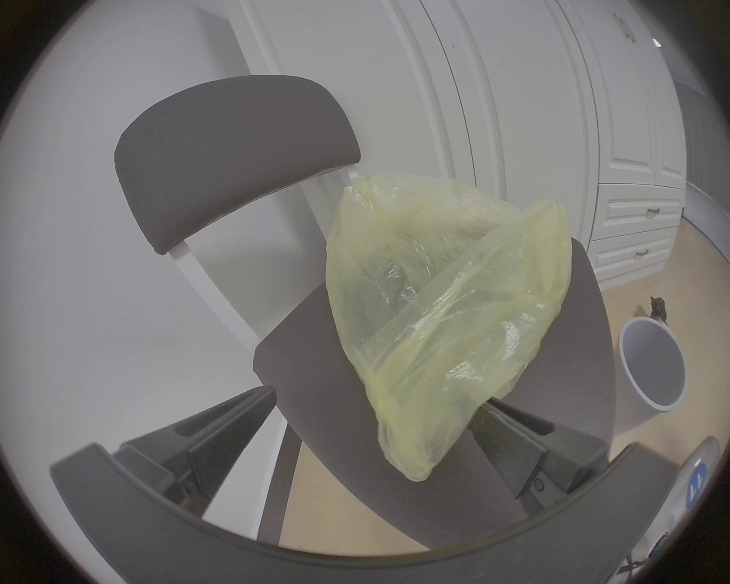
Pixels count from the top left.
Estimate the true distance between point 317,436 and point 248,262. In inches, please. No need to be exact. Leave out the unit.
20
Estimate the true distance between point 316,192 and point 392,124. In inches, please. No need to be exact. Leave out the unit.
9
Estimate the true distance between point 272,264 and point 230,327. In inches, please. No need to be exact. Leave out the unit.
15
